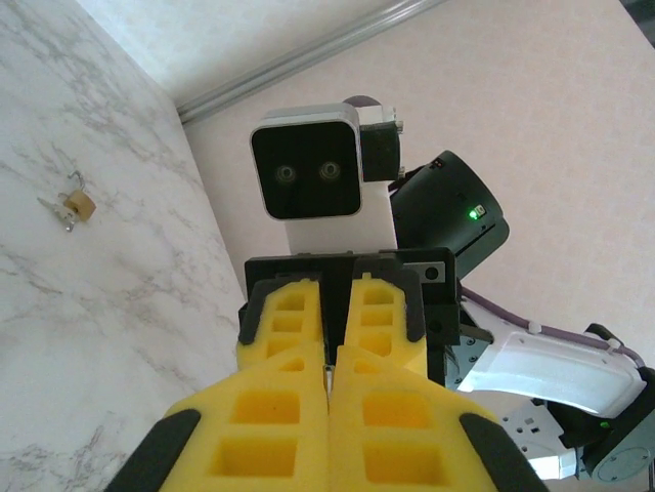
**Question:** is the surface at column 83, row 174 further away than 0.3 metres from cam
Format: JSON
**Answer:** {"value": true}

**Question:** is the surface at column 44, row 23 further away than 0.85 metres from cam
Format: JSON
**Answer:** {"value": false}

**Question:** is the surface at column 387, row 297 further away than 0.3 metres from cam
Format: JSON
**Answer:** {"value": false}

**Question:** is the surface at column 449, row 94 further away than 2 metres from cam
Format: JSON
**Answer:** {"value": false}

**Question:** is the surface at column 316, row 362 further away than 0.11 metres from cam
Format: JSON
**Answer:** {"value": false}

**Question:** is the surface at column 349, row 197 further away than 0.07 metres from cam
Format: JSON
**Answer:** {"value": true}

